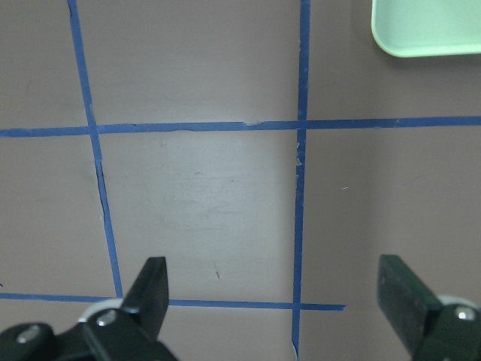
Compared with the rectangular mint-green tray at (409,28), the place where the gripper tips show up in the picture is lower.
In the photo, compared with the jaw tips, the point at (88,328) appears lower.
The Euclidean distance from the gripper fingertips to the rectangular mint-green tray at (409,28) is 29.4 cm.
